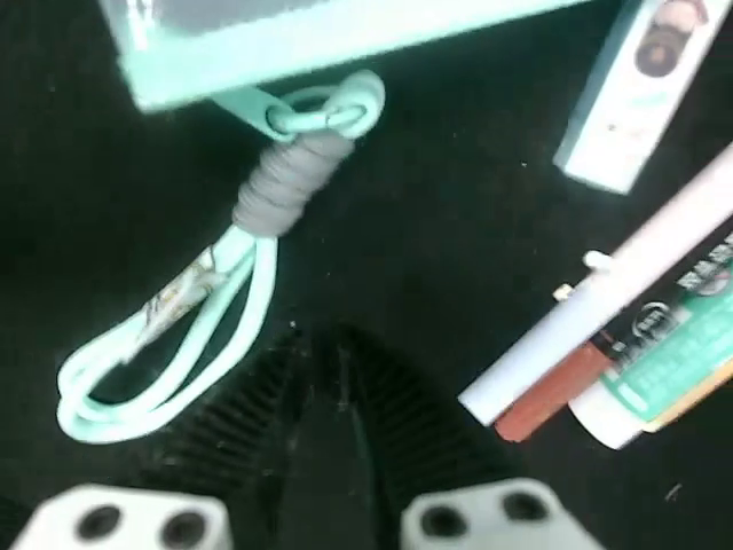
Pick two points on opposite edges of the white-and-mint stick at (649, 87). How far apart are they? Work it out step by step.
Actual size ≈ 2.0 cm
Edge pixels: (598, 60), (679, 104)
Apparent size = √((679 - 598)² + (104 - 60)²) = 92 px
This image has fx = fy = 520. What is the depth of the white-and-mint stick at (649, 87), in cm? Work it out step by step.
Depth = focal length · actual size / apparent size = 520 · 2.0 / 92 = 11.3 cm
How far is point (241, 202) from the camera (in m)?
0.134
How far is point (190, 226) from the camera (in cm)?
14.5
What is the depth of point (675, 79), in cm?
11.0
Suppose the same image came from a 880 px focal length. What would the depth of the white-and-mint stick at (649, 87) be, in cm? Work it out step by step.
Depth = focal length · actual size / apparent size = 880 · 2.0 / 92 = 19.1 cm
